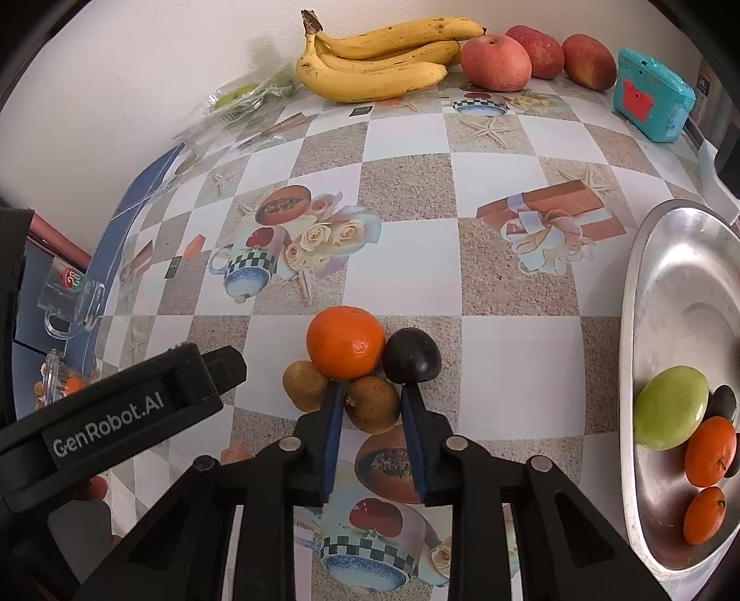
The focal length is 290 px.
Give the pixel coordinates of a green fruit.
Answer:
(670, 414)

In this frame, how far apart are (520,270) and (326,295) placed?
0.110 meters

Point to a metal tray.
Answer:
[670, 287]

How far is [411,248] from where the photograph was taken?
0.516ft

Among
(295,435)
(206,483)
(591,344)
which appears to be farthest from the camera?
(591,344)

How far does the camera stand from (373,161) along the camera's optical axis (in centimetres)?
19.0

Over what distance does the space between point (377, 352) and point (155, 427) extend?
9.1cm

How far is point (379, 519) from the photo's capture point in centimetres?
11.2

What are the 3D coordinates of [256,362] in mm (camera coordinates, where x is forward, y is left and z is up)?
(164, 69, -28)

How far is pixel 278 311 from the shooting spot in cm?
17.2

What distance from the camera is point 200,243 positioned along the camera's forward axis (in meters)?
0.226

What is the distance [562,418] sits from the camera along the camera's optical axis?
0.105 metres

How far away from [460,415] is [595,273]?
0.109 metres

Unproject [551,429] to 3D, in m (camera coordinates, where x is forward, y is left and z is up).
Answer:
(0.105, -0.086, -0.052)

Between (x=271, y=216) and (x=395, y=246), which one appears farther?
(x=271, y=216)

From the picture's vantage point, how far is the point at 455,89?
20.9 centimetres

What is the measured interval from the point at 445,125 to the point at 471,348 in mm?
179

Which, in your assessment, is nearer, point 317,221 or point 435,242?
point 435,242

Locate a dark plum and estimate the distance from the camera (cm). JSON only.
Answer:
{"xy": [412, 356], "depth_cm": 11.4}

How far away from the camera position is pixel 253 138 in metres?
0.275

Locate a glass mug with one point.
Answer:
(70, 291)
